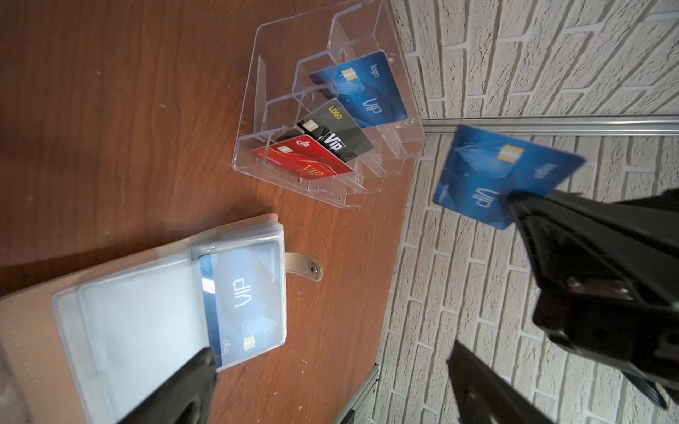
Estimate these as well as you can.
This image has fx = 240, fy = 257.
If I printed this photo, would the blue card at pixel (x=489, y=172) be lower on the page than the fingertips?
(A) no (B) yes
(A) no

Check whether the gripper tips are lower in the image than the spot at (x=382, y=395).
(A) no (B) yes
(A) no

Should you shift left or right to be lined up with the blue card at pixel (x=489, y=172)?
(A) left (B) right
(B) right

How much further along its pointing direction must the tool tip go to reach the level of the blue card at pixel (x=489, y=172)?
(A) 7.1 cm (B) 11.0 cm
(B) 11.0 cm

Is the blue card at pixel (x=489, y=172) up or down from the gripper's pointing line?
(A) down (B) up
(B) up

